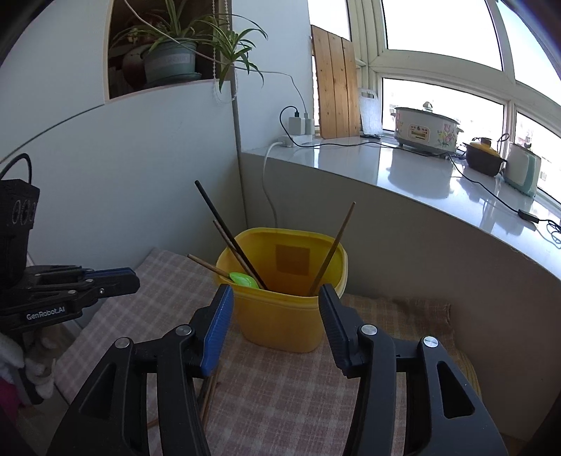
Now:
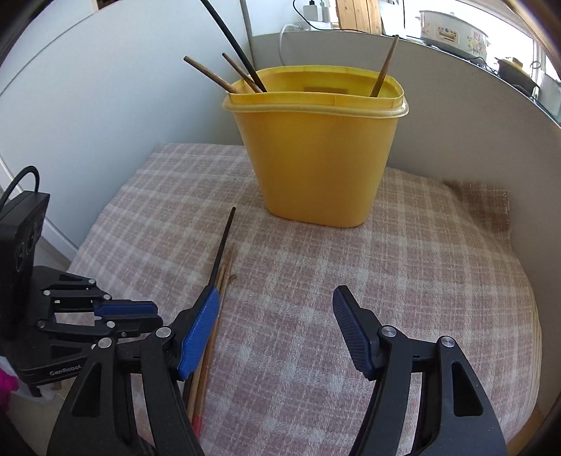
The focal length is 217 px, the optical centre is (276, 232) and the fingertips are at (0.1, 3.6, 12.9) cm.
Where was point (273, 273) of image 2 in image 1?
[247, 383]
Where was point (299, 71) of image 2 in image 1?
[272, 232]
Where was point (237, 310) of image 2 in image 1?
[222, 406]
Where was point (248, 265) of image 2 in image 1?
[229, 377]
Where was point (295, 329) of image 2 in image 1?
[262, 420]
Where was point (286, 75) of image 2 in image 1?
[262, 235]
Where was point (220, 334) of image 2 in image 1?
[210, 420]
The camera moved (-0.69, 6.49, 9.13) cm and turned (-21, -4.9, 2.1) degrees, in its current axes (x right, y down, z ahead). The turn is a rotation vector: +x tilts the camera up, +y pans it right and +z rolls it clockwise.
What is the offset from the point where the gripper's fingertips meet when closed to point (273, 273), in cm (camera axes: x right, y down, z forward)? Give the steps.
Same point in image 1: (247, 383)
Lens distortion: too large to triangulate
Depth ≈ 19.6 cm
Right of the camera = (x − centre x) × depth / focal length = (273 − 276) × 19.6 / 217 = -0.3 cm
Down from the camera = (y − centre y) × depth / focal length = (273 − 232) × 19.6 / 217 = 3.7 cm
From the fingertips = (right, down, depth) − fingertips = (-0.3, 3.7, 19.6) − (0.1, 3.6, 12.9) = (-0.4, 0.1, 6.7) cm
Between the fingers? no
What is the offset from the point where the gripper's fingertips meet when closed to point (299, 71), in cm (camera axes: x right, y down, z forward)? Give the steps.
Same point in image 1: (272, 232)
Lens distortion: too large to triangulate
Depth ≈ 17.9 cm
Right of the camera ≈ 2.4 cm
Down from the camera ≈ -16.9 cm
From the fingertips = (right, down, depth) − fingertips = (2.4, -16.9, 17.9) − (0.1, 3.6, 12.9) = (2.3, -20.5, 5.0) cm
Between the fingers? no
